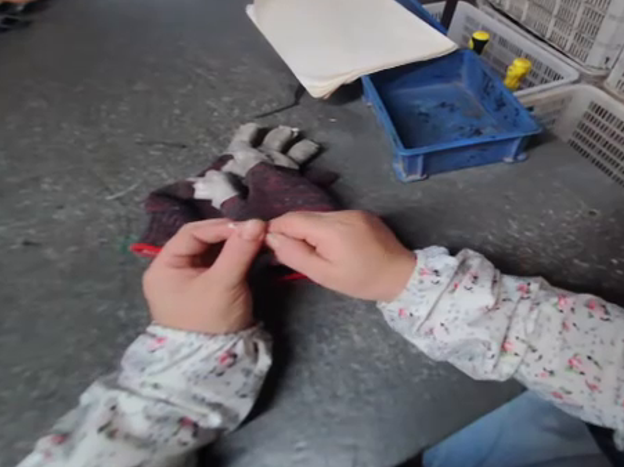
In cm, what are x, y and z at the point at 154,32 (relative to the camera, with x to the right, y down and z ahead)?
(-22.4, -38.0, 64.1)

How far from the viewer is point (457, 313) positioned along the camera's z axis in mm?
289

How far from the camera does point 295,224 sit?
1.020ft

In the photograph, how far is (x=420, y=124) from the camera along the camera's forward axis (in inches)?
18.19

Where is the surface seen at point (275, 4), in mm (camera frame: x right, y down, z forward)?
(-55, -383, 520)

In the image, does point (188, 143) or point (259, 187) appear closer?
point (259, 187)

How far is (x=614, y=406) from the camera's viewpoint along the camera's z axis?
0.833 feet

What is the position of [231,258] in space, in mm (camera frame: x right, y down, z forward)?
(-47, 18, 313)

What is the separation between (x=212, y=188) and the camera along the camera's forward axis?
41.6 centimetres

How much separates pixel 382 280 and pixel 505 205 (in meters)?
0.17

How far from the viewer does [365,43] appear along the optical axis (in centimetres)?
44.4

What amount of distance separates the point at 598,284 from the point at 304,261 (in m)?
0.24

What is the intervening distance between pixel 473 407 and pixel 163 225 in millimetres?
303

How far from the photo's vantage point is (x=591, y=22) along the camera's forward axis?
2.519 feet

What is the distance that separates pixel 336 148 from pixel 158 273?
0.768 feet

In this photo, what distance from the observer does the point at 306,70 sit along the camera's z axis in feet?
1.50

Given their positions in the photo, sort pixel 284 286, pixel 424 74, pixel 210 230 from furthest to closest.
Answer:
pixel 424 74 → pixel 284 286 → pixel 210 230

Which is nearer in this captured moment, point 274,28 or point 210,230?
point 210,230

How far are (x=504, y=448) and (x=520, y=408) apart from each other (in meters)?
0.04

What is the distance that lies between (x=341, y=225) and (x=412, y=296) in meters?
0.08

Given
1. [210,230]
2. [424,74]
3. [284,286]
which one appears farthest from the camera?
[424,74]

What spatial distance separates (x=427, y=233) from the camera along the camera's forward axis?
1.277 ft
